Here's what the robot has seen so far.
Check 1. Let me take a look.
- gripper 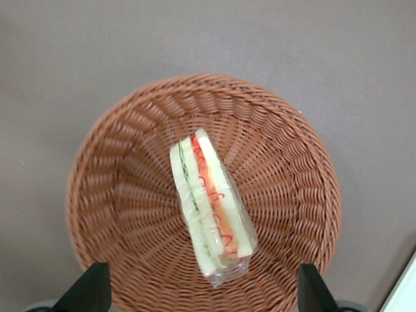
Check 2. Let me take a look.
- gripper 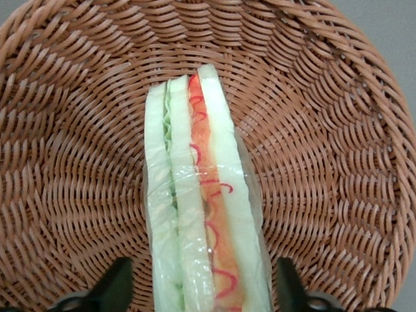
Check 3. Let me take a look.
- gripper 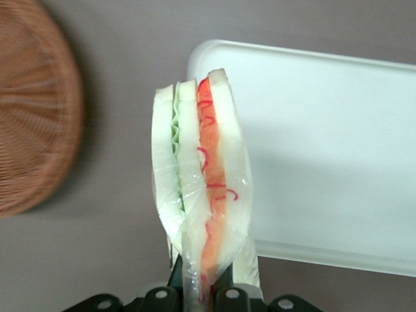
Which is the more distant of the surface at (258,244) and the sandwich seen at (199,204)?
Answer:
surface at (258,244)
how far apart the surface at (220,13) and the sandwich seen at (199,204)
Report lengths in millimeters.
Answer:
306
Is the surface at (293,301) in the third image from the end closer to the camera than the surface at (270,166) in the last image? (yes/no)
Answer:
Yes.
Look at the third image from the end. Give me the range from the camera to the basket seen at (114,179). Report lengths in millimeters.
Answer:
380
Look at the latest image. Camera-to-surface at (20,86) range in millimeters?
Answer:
407
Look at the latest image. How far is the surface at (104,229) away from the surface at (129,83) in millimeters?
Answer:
202
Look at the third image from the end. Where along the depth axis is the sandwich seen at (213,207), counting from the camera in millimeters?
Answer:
287
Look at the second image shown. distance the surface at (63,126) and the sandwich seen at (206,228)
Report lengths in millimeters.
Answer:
151
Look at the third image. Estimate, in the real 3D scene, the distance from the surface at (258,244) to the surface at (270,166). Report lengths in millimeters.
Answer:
110
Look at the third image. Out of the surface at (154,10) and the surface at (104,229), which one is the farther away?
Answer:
surface at (104,229)
